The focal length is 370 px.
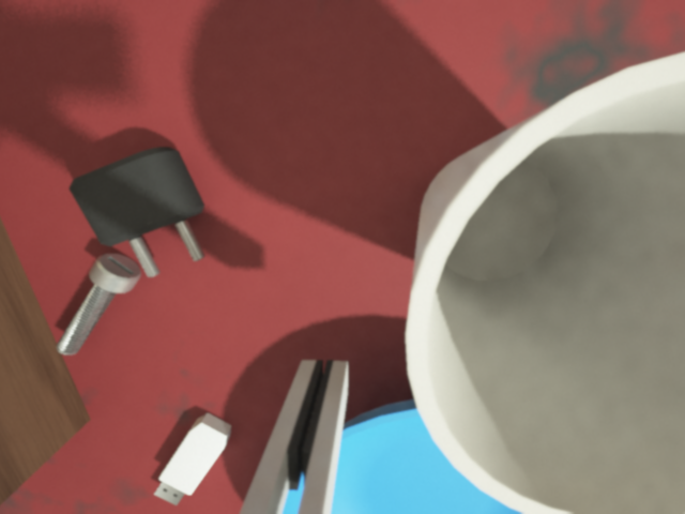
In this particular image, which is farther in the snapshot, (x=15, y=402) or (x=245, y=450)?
(x=245, y=450)

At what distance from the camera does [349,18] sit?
11.9 centimetres

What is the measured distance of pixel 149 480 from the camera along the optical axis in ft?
0.612

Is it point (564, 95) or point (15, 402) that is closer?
point (564, 95)

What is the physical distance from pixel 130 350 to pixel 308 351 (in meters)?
0.077

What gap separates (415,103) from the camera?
12.4 cm

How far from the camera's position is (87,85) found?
13.4 centimetres

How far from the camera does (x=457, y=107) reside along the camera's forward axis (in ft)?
0.405

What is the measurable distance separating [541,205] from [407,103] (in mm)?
59

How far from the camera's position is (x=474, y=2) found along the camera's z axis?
0.374 feet

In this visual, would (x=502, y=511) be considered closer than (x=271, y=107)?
No

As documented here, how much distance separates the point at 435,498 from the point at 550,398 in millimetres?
117

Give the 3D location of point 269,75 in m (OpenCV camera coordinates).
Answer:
(-0.024, -0.062, 0.127)

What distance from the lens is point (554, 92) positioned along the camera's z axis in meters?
0.119

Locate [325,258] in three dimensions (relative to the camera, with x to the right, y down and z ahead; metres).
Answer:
(-0.006, 0.000, 0.144)

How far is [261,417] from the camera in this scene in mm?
169

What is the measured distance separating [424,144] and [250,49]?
0.066 m
